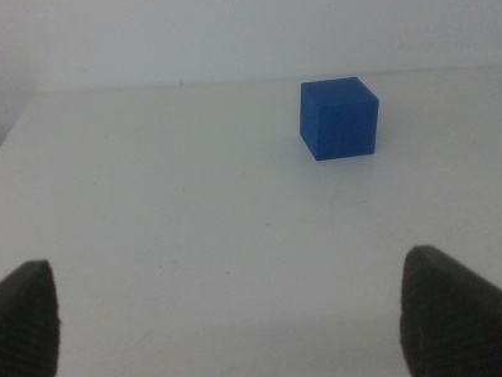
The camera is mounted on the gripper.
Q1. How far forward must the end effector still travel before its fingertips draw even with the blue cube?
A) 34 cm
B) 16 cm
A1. A)

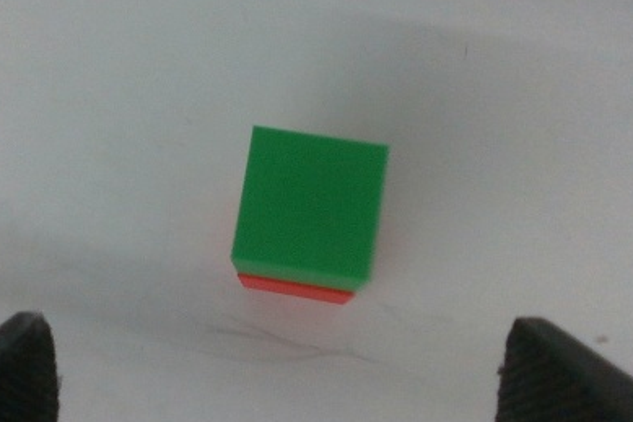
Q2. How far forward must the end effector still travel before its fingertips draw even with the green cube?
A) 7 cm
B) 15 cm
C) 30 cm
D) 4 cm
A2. B)

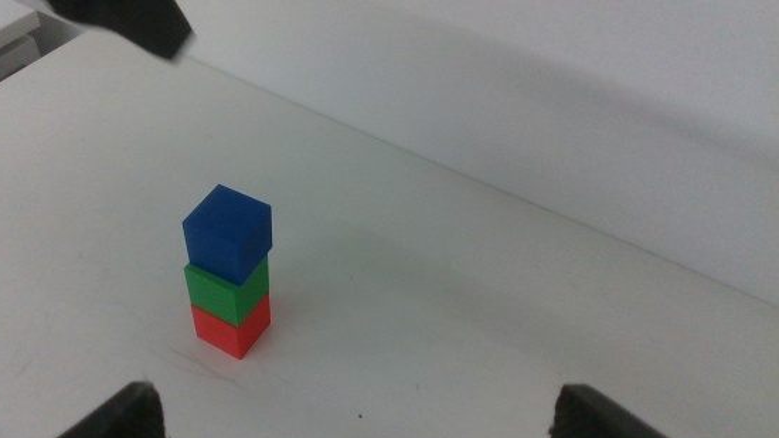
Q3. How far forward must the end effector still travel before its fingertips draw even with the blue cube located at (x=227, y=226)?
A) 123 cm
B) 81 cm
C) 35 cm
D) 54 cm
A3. C)

